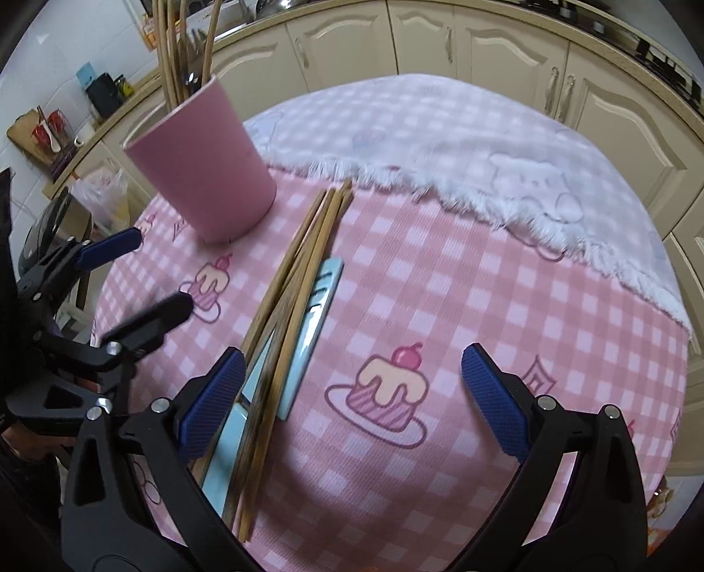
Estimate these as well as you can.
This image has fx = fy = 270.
The camera is separated from the point at x=169, y=363 by 15.7 centimetres.
The camera's distance to the white fringed cloth near x=484, y=145 comes out to 19.0 centimetres.
Between the point at x=507, y=116 and the point at x=174, y=311, the more distant from the lens is the point at x=507, y=116.
The point at x=302, y=497 is at a depth of 10.4 centimetres.
Judging by eye, the point at x=343, y=123 is 24.2 centimetres from the camera.
The z-distance from the camera to the point at x=259, y=193 is 19.1 centimetres.
Looking through the camera, the point at x=332, y=53 is about 84.8 centimetres away.
